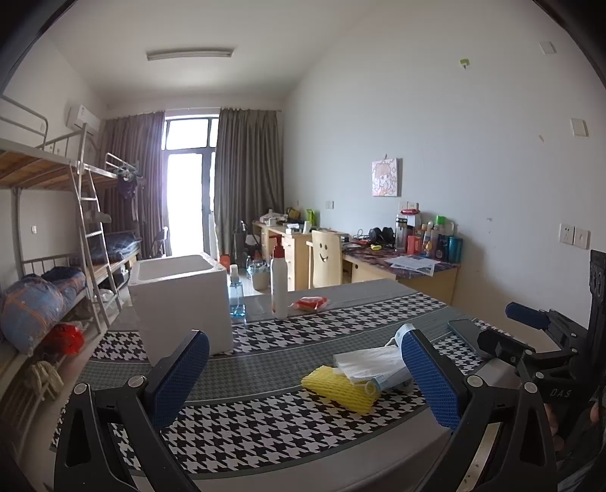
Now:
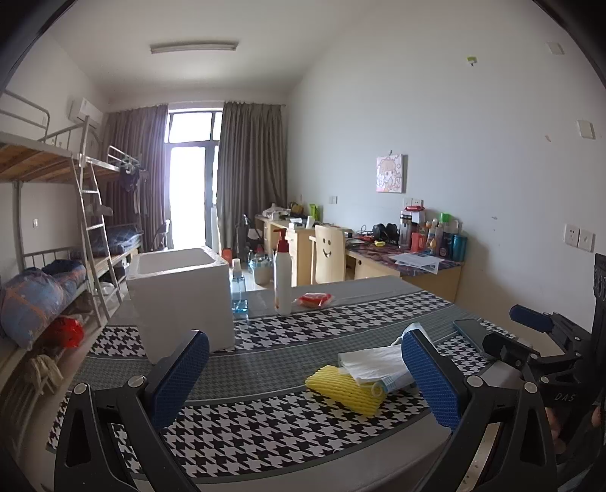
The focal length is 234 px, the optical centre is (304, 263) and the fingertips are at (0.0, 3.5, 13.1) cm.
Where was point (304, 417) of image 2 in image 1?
[301, 415]
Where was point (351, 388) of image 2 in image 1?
[345, 387]
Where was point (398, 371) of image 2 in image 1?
[390, 370]
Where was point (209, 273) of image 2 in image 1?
[208, 278]
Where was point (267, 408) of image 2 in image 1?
[265, 407]
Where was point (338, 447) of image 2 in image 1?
[333, 443]
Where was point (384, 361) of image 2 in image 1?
[377, 362]
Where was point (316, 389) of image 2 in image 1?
[311, 388]
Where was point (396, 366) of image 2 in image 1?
[389, 365]
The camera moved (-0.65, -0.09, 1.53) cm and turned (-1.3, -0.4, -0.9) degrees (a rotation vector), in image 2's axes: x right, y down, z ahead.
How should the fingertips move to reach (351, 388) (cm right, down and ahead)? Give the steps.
In image 1: (345, 387)
Lens distortion: too large to triangulate
Estimated depth ≈ 27.9 cm
Right of the camera ≈ 6.3 cm
Down from the camera ≈ 16.8 cm
From the fingertips = (right, down, depth) − fingertips = (6.3, 16.8, 27.9) − (0.0, 3.5, 13.1) = (6.3, 13.3, 14.8) cm
Between the fingers? no
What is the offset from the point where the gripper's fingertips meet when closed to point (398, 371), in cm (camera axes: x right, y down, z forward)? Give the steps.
In image 1: (390, 370)
Lens distortion: too large to triangulate
Estimated depth ≈ 27.1 cm
Right of the camera ≈ 12.5 cm
Down from the camera ≈ 14.4 cm
From the fingertips = (right, down, depth) − fingertips = (12.5, 14.4, 27.1) − (0.0, 3.5, 13.1) = (12.5, 10.9, 14.0) cm
Between the fingers? no
